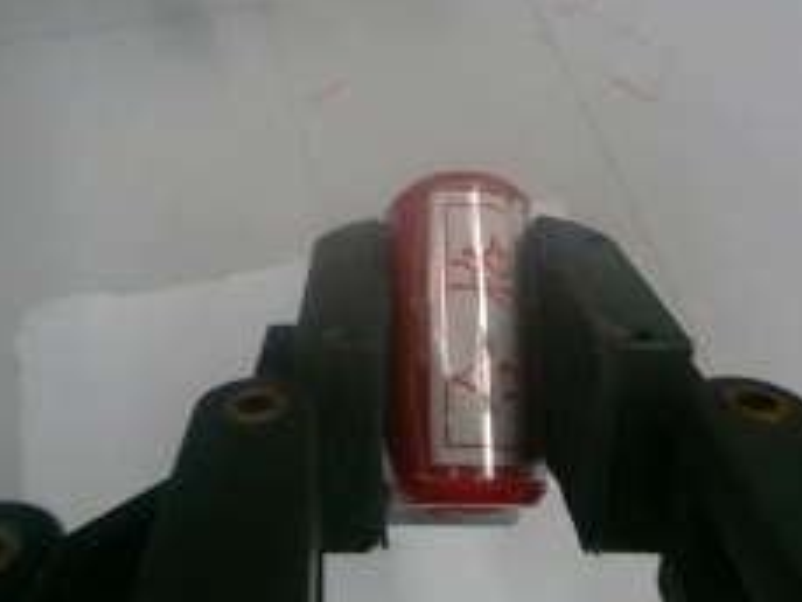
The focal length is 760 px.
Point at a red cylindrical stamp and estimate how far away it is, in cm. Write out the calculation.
Location: (460, 453)
Edge pixels: (448, 173), (468, 508)
Span in pixels = √((468 - 448)² + (508 - 173)²) = 336 px
Actual span ≈ 4.1 cm
Depth = focal length × actual span / span in pixels = 760 × 4.1 / 336 = 9.3 cm
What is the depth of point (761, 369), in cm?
21.1
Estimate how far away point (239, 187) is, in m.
0.220
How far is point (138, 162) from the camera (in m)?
0.220
